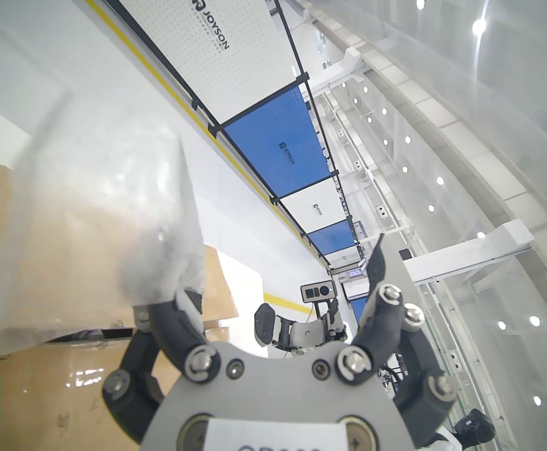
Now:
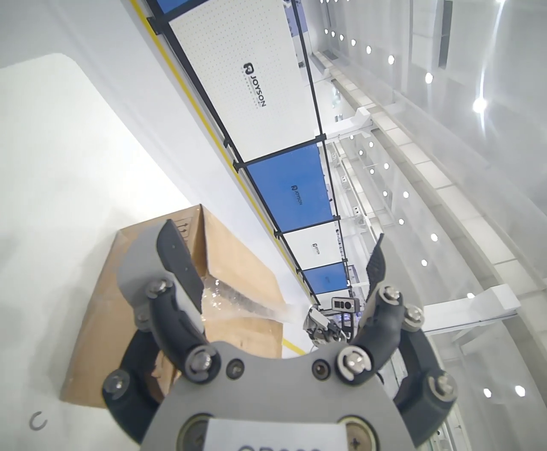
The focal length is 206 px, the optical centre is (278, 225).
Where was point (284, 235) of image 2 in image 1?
[282, 200]
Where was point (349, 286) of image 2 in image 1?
[357, 242]
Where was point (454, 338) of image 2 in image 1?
[466, 278]
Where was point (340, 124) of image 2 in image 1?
[329, 71]
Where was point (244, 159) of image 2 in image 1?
[220, 121]
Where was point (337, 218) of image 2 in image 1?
[335, 172]
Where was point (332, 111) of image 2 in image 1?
[318, 58]
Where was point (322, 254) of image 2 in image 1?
[325, 214]
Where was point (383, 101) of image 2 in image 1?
[373, 37]
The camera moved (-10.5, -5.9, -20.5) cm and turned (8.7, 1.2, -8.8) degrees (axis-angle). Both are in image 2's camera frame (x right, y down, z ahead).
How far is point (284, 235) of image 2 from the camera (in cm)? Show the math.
Match in image 1: (282, 200)
Lens distortion: small
Without the rotation = (282, 200) rotated by (-8.7, -1.2, 8.8) degrees = (279, 232)
Shift in x = 279 - 284 = -5 px, too small to triangulate
Depth by eye ≈ 370.2 cm
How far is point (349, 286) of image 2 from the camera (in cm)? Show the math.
Match in image 1: (357, 242)
Lens distortion: small
Without the rotation = (357, 242) rotated by (-8.7, -1.2, 8.8) degrees = (348, 286)
Shift in x = 348 - 349 = -1 px, too small to triangulate
Depth by eye ≈ 532.5 cm
